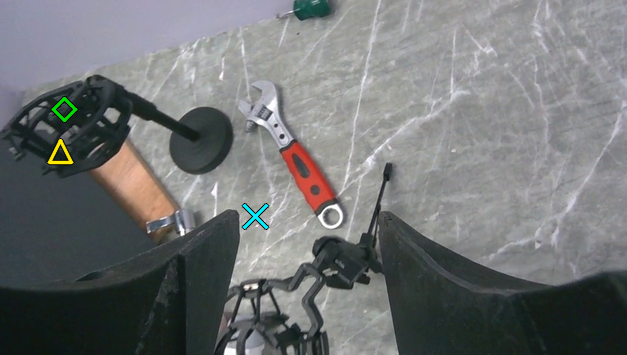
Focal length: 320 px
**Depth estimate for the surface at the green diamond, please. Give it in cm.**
27.5 cm

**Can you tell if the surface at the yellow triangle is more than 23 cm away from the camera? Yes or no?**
Yes

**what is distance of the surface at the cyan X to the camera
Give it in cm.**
44.7 cm

